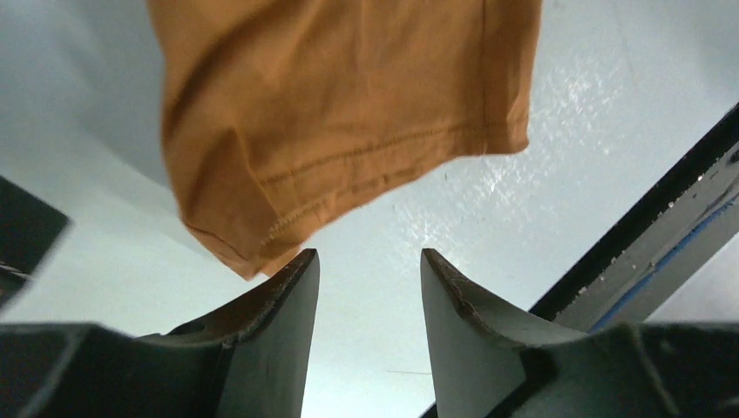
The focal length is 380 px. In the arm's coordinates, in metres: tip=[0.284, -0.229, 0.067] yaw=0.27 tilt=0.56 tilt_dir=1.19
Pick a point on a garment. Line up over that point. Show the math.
Garment: at (332, 95)
Going straight down, the gripper lands at: (335, 211)
Error right in the image: about 0.002 m
Error up in the image: about 0.056 m
Image right, in the arm's axes = (cos(yaw), sin(yaw)) = (cos(0.27), sin(0.27)) = (0.964, 0.267)
Image up, in the arm's axes = (-sin(yaw), cos(yaw)) = (-0.267, 0.964)
Move = error right * image right + error up * image up = 0.002 * (0.964, 0.267) + 0.056 * (-0.267, 0.964) = (-0.013, 0.055) m
Goal = tip + move = (0.284, -0.229) + (-0.013, 0.055) = (0.271, -0.174) m
Length of the move = sqrt((-0.013)^2 + 0.055^2) = 0.057 m
Lined up to begin with (within 0.02 m)? 0.057 >= 0.02, so no
